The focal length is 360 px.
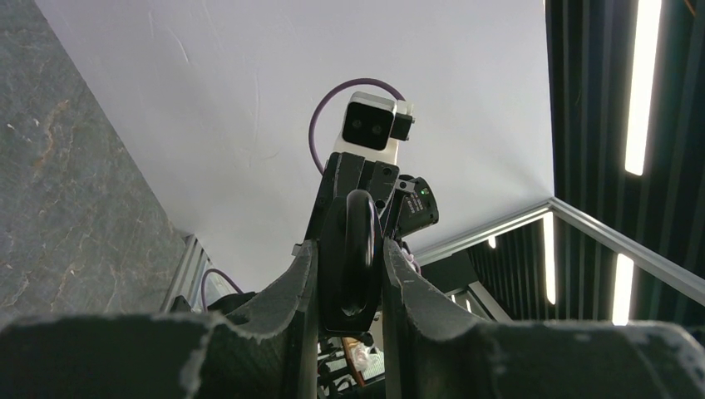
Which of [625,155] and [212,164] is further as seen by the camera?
[625,155]

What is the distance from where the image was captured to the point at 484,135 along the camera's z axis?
88.9 cm

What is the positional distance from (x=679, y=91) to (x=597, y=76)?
0.444m

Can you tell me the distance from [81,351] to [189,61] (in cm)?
76.6

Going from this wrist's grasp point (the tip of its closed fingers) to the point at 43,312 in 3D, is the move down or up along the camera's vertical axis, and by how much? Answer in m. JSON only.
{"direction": "down", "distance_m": 0.099}

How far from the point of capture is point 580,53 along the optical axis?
222.1 centimetres

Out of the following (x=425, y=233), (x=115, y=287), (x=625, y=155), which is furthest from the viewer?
(x=625, y=155)

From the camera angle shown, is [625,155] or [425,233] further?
[625,155]

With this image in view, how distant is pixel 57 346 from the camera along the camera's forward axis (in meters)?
0.032

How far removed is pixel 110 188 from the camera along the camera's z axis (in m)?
0.578

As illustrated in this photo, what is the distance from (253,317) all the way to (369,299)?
56 mm

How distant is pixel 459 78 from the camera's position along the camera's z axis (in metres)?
0.813

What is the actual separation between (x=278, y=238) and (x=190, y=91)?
0.383 metres

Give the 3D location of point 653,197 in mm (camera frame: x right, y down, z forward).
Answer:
(1715, -22, 2069)

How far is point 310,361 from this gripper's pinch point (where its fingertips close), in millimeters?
63

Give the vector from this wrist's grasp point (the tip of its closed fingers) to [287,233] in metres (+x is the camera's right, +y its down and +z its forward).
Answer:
(-0.173, 0.062, 0.734)

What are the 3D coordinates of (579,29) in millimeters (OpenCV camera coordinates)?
(1355, -1055, 2190)

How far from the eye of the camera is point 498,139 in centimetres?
90.4

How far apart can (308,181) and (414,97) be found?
0.307m

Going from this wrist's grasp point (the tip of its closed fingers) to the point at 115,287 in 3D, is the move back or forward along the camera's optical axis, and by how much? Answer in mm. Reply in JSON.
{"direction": "forward", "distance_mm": 350}

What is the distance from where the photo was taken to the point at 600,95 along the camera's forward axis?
2.176m

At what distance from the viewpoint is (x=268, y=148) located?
2.571 feet

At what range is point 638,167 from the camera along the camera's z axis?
2.024m

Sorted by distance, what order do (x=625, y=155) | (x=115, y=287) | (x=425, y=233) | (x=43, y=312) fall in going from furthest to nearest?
(x=625, y=155) > (x=425, y=233) > (x=115, y=287) > (x=43, y=312)

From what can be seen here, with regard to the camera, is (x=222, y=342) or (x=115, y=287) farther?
(x=115, y=287)

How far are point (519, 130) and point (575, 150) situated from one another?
1.962 meters

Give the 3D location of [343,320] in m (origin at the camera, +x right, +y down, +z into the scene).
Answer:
(-0.005, 0.040, 0.121)
